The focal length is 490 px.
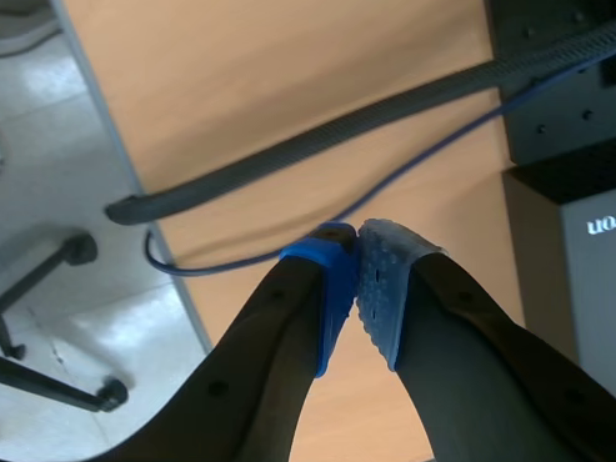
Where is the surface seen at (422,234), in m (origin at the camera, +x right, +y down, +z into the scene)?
(0.079, 0.002, 0.338)

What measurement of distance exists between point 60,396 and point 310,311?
44.48 inches

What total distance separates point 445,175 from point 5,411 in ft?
4.40

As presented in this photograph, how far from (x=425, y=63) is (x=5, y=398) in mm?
1343

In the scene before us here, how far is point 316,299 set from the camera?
0.10 meters

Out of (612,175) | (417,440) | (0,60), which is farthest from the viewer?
(0,60)

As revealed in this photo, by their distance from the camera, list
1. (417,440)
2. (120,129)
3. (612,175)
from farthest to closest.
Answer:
1. (417,440)
2. (120,129)
3. (612,175)

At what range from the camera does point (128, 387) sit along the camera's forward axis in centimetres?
123.6

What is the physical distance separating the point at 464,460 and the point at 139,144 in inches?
10.86

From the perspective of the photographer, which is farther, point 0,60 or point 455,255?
point 0,60

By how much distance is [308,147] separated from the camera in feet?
0.94

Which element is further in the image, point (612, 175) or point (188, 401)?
point (612, 175)

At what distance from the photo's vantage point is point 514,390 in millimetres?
69

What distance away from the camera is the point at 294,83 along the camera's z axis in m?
0.30

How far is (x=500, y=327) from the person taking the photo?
80 millimetres

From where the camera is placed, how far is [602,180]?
0.27m

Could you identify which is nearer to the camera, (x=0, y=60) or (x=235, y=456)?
(x=235, y=456)

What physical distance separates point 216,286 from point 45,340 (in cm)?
102.8

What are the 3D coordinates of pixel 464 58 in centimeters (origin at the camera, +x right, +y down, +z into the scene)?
(9.6, -10.7, 29.9)

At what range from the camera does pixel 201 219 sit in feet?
1.07

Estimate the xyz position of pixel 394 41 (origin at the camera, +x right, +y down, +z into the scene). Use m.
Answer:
(0.052, -0.115, 0.294)

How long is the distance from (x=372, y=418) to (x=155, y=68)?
0.987 ft

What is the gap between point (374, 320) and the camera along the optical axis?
124mm
